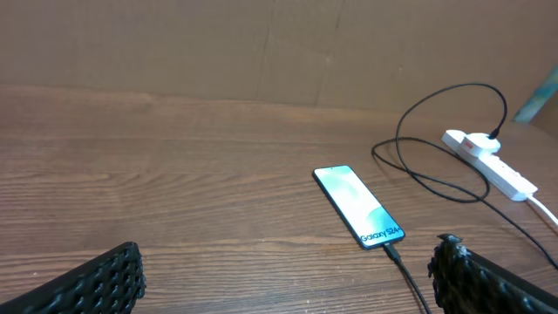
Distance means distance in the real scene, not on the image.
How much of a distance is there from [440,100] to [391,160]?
35.4 centimetres

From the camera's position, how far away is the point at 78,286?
0.217 feet

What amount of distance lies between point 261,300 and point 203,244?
0.093 meters

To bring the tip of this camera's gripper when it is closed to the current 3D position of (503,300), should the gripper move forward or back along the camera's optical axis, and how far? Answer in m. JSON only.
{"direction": "back", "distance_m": 0.031}

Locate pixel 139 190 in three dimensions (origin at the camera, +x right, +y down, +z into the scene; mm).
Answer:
(-188, 44, 380)

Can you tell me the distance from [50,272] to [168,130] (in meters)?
0.278

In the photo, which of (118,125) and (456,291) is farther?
(118,125)

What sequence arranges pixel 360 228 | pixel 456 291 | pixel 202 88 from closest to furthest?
pixel 456 291 → pixel 360 228 → pixel 202 88

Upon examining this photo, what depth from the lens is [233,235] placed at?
35.2cm

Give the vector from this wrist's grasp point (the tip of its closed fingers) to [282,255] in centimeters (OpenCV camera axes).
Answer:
(0.5, 8.5, 24.9)

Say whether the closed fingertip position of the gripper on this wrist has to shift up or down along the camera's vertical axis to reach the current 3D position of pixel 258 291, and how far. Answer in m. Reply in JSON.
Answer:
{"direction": "down", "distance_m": 0.110}

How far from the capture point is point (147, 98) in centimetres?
57.5

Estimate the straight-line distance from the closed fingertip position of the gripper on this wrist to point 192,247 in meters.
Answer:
0.264

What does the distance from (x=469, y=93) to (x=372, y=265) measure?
67.6 cm

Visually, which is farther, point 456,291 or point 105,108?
point 105,108

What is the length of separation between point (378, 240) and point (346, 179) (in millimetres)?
120

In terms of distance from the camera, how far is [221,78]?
0.609m

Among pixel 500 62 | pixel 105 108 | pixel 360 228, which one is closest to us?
pixel 360 228

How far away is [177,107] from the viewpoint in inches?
22.27

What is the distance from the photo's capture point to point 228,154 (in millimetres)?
477

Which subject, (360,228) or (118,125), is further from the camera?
(118,125)

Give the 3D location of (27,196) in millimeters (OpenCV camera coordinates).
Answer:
(-305, 47, 339)

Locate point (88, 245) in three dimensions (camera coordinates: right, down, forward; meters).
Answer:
(-0.208, 0.096, 0.306)

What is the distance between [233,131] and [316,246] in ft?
0.904

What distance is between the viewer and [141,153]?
438mm

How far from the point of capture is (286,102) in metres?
0.676

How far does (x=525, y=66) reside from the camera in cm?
77.4
